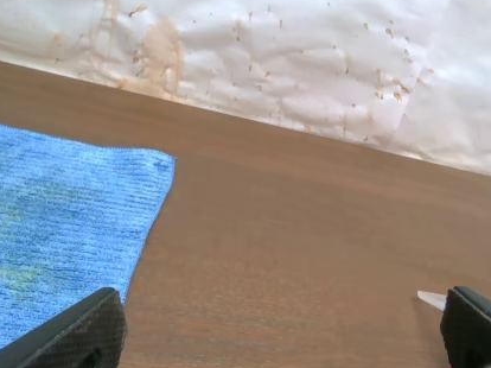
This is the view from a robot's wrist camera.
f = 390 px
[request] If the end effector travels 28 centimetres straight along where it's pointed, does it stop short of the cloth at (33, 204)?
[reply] nope
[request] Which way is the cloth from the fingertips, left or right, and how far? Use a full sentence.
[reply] Lining my fingers up with the cloth takes a sideways move of 22.0 centimetres to the left.
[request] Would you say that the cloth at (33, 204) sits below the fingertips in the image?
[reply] Nope.
